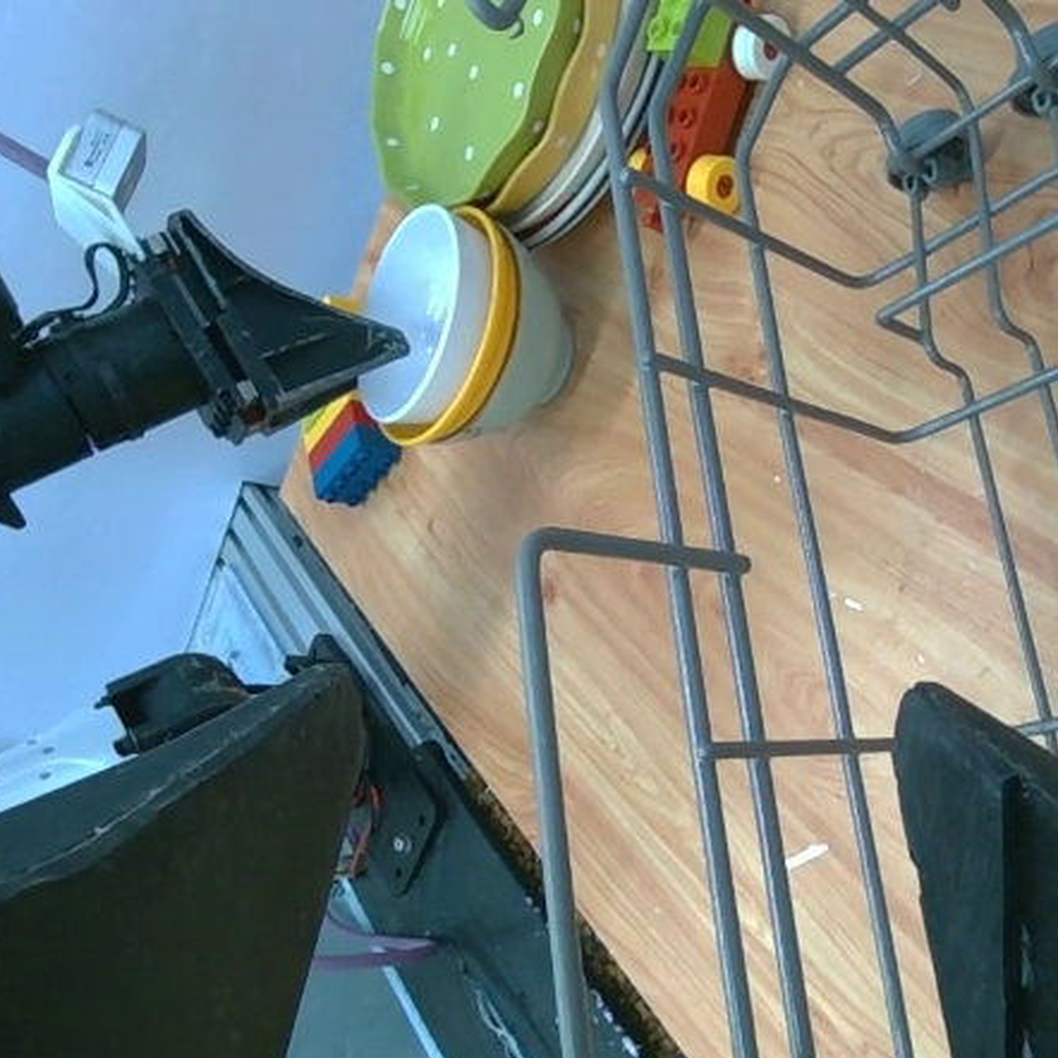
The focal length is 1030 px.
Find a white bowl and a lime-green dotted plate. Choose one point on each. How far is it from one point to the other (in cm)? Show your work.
White bowl: pixel (432, 276), depth ≈ 51.8 cm
Lime-green dotted plate: pixel (467, 77), depth ≈ 55.0 cm
Difference in the image plane ≈ 11.7 cm
Depth difference = 55.0 - 51.8 = 3.2 cm
Total distance = √(difference in the image plane² + depth difference²) = √(11.7² + 3.2²) = 12.1 cm
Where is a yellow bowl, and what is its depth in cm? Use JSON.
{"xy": [410, 432], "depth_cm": 51.4}
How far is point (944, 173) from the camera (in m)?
0.378
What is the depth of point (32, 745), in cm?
54.5
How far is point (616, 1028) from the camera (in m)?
0.485
